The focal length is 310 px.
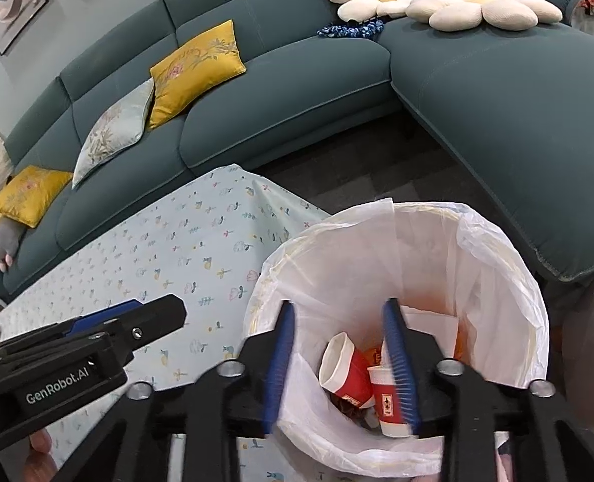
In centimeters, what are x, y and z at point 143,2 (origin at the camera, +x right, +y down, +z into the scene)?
(-83.1, -117.8, 108.8)

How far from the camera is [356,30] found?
87.7 centimetres

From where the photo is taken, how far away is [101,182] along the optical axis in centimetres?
97.5

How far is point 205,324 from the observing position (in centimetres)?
33.8

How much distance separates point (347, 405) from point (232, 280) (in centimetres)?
21.0

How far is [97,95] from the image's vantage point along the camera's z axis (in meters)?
1.232

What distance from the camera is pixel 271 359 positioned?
0.085 meters

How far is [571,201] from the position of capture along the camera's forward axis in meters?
0.307

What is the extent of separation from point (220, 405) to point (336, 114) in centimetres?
91.9

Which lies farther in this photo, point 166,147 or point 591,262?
point 166,147

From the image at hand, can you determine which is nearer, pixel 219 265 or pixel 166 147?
pixel 219 265

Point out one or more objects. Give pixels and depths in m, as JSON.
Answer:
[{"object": "white plastic bag", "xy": [488, 247], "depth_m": 0.236}, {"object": "teal sectional sofa", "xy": [538, 107], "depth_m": 0.381}, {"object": "pale flower-print cloth", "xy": [176, 257], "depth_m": 0.433}]

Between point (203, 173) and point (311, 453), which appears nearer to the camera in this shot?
point (311, 453)

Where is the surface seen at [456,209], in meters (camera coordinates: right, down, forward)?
(0.153, -0.031, 0.273)

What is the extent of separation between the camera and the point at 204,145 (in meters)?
0.885

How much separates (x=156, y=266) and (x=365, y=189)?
73.7 cm

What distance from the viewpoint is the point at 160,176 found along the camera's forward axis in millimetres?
925

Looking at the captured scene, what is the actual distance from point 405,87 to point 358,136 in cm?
47.9
